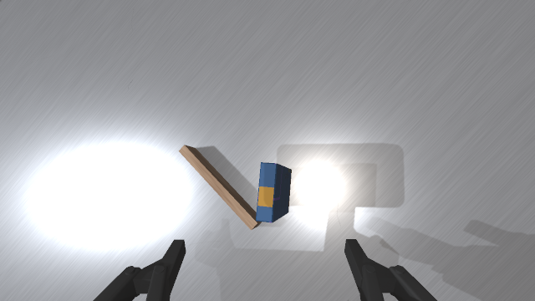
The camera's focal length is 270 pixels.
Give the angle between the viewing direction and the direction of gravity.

15 deg

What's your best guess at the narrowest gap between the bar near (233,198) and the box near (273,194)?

1.6 centimetres

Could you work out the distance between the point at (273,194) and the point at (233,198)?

7.5 centimetres

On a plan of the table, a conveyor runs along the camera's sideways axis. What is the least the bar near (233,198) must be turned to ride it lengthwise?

44 deg

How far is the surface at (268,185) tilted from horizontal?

0 deg

